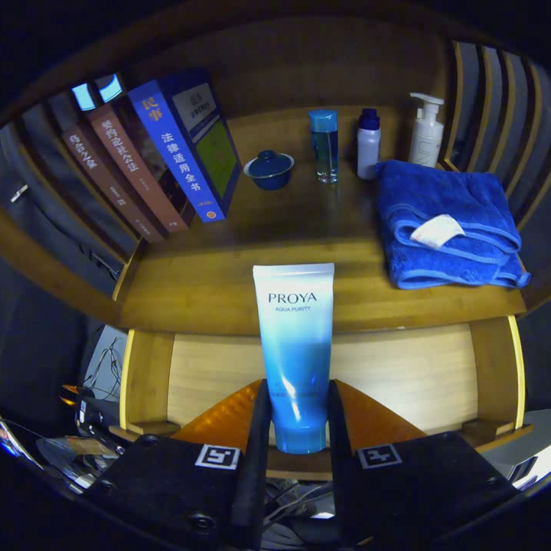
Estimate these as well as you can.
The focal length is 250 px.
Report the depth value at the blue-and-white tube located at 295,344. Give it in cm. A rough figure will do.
Its depth is about 11cm.
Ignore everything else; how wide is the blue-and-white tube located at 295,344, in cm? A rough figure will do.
I'd estimate 3cm.
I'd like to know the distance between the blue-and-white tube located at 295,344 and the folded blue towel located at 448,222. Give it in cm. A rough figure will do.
It's about 20cm.
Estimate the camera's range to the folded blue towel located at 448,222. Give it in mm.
About 207mm.
